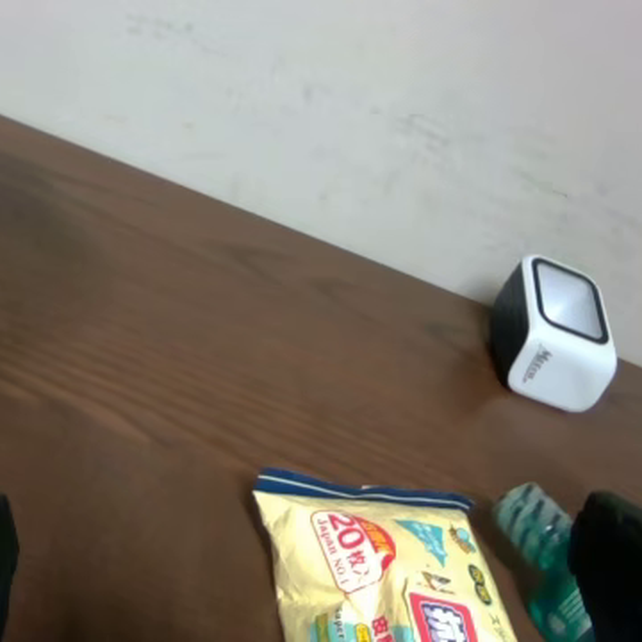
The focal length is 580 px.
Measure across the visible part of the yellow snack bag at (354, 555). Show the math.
Actual size ≈ 10.3 cm
Edges: (275, 555), (482, 555)
Size in the image = 482 − 275 = 207 px
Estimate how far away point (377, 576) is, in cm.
25.6
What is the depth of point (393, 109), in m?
0.549
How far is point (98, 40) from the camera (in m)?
0.537
